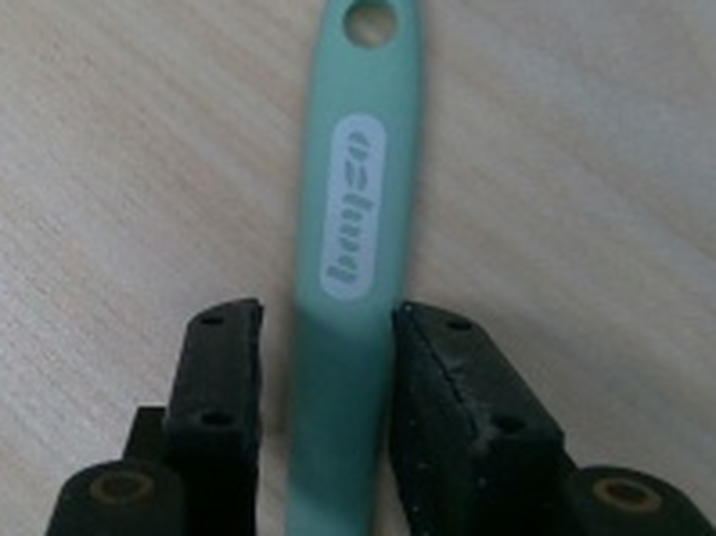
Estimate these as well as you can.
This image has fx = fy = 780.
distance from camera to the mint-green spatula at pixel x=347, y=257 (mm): 109
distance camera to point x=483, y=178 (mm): 114
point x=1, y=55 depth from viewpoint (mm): 111
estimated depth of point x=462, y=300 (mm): 115
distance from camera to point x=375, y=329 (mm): 105
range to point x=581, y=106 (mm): 114
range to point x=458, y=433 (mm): 72
